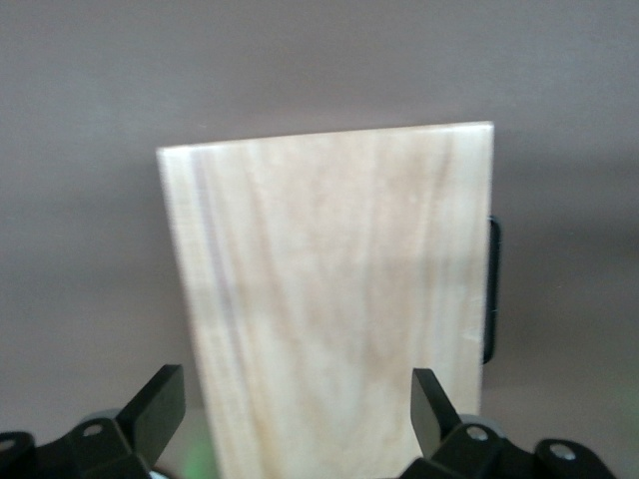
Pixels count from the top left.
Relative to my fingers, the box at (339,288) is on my right.
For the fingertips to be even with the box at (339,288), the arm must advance 6.4 in.
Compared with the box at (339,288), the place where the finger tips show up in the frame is lower.
